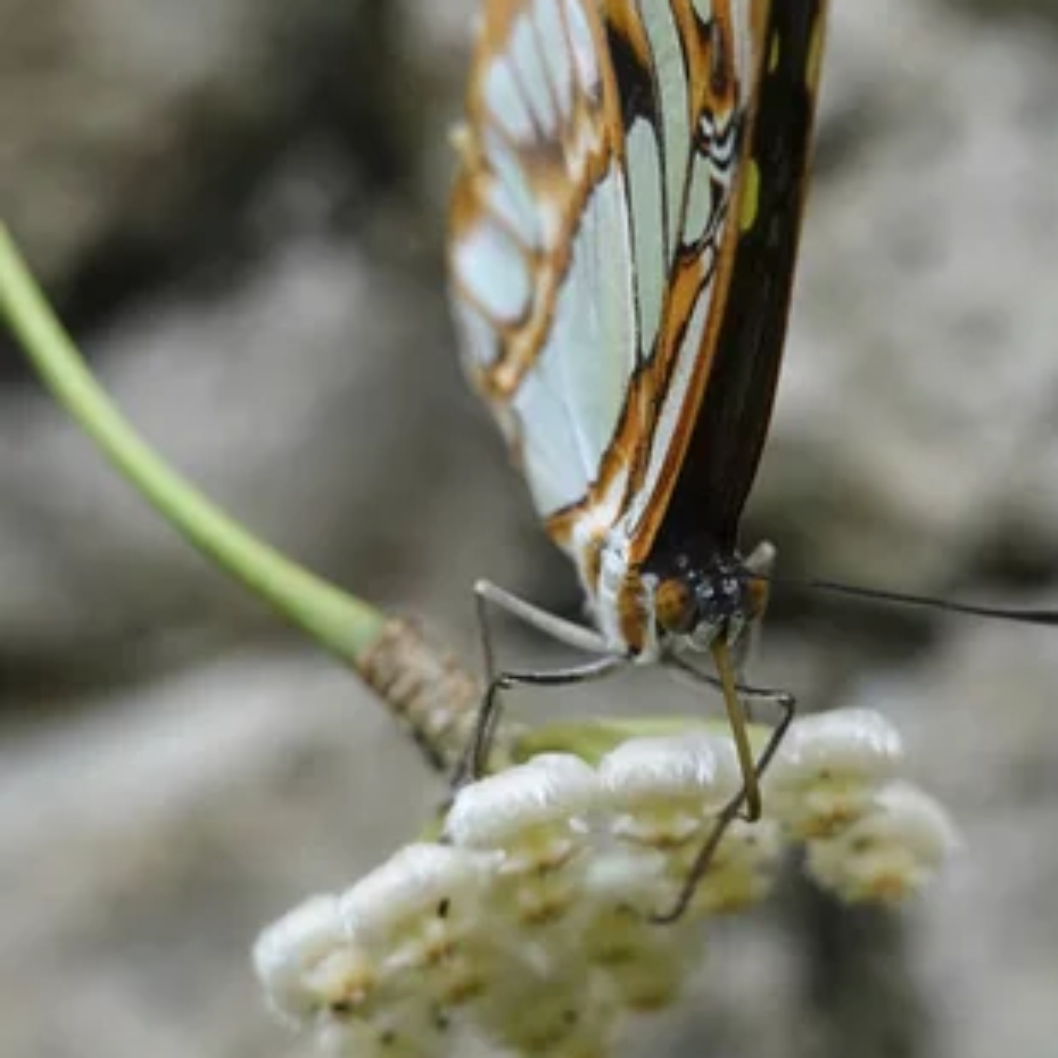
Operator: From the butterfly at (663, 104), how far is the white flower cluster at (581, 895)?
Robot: ~1.3 inches
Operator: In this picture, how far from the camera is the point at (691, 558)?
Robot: ~5.2 inches
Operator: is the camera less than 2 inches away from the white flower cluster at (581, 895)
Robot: No
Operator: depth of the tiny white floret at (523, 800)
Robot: ~5.1 inches
